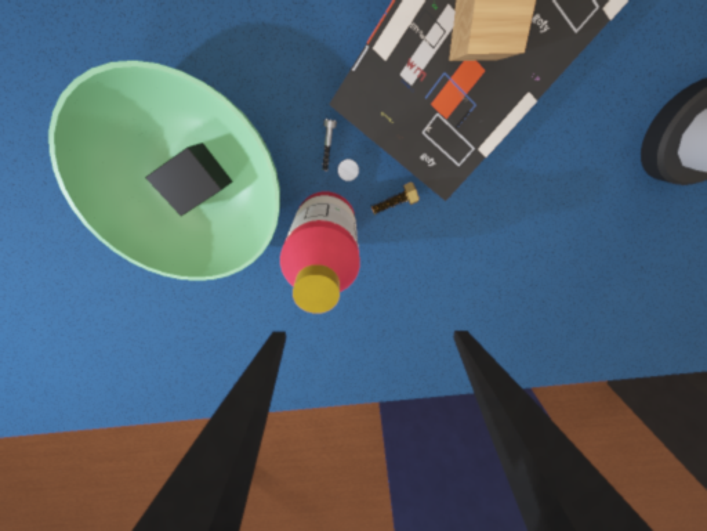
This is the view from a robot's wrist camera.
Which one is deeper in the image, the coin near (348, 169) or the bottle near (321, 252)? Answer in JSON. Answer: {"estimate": "coin"}
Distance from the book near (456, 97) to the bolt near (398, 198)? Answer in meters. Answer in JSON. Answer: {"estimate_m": 0.093}
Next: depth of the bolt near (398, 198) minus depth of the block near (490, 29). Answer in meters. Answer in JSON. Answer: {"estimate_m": 0.101}
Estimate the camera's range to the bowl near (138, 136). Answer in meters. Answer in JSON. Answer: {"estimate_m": 0.246}
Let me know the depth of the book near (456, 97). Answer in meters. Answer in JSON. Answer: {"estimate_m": 0.226}
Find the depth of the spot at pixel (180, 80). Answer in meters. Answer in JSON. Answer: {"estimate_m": 0.204}
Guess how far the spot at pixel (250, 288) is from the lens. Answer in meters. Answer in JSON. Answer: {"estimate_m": 0.339}
